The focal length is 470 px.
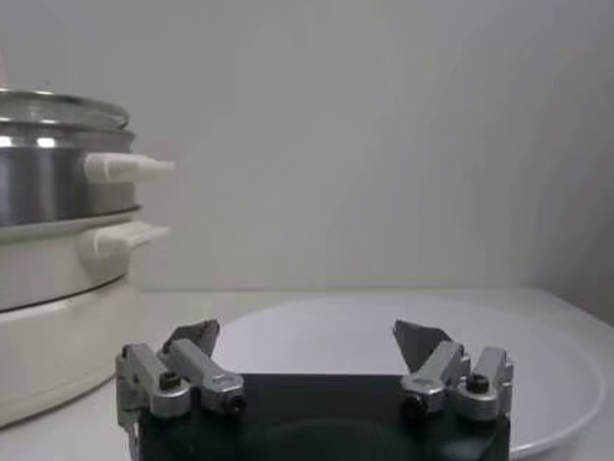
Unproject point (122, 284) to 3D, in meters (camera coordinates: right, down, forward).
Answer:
(-0.177, 0.052, 0.438)

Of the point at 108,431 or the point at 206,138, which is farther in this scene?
the point at 206,138

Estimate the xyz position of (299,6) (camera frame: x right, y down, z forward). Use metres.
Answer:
(-0.011, -0.325, 0.665)

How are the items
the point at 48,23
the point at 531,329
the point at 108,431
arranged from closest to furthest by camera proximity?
the point at 108,431, the point at 531,329, the point at 48,23

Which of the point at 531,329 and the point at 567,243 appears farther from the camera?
the point at 567,243

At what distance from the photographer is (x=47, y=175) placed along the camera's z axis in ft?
1.114

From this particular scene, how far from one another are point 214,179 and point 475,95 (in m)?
0.410

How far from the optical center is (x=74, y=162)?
0.361 m

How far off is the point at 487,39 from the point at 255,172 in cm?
39.1

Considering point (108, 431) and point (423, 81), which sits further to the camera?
point (423, 81)

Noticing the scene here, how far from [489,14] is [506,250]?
0.351m

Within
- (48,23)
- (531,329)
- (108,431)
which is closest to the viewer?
(108,431)

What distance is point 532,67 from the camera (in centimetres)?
68.7

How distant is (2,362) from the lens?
0.324 metres

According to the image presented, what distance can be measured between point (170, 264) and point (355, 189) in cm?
31.3

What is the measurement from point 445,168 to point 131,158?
19.08 inches

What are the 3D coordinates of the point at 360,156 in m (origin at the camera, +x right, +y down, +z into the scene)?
(0.081, -0.112, 0.705)

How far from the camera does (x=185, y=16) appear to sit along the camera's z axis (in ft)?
2.181

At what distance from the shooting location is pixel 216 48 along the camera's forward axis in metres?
0.672

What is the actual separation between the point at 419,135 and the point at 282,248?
0.883 feet

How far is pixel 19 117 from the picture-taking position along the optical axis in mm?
322

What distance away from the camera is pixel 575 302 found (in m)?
0.751

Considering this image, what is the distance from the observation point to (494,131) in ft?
2.305
